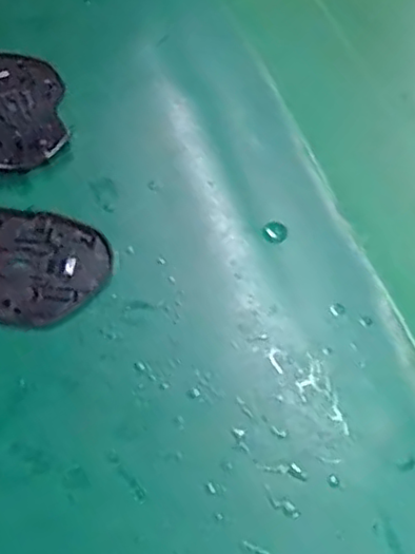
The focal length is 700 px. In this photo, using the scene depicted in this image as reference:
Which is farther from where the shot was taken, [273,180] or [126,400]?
[273,180]

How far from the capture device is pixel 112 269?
1.318 feet

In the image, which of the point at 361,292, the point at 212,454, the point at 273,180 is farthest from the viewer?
the point at 273,180

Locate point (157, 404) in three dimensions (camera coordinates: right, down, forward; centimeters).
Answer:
(-2.6, 6.6, 36.8)

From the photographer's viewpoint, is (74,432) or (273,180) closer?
(74,432)

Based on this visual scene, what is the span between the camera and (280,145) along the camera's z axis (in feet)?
1.497

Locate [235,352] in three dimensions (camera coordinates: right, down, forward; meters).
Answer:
(0.015, 0.041, 0.383)

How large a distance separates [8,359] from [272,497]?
154 millimetres

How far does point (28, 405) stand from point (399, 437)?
0.189 metres

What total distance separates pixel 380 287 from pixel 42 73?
269 mm

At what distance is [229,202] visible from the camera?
43.3cm

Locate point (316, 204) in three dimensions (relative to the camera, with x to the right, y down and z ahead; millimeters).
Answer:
(65, -44, 429)

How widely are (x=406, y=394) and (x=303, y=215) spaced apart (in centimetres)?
11.9

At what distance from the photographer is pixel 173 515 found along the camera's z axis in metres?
0.339

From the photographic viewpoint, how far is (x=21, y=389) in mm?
370

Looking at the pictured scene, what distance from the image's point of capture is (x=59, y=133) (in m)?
0.450

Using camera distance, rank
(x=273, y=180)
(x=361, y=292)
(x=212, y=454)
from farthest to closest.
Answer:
(x=273, y=180) → (x=361, y=292) → (x=212, y=454)

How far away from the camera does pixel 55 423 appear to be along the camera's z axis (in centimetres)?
36.1

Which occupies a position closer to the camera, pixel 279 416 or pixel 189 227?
pixel 279 416

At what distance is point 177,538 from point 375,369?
0.133m

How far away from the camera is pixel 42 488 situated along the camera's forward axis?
34.6 centimetres

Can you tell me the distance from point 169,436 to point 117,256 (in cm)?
10.8

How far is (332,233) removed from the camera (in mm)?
419
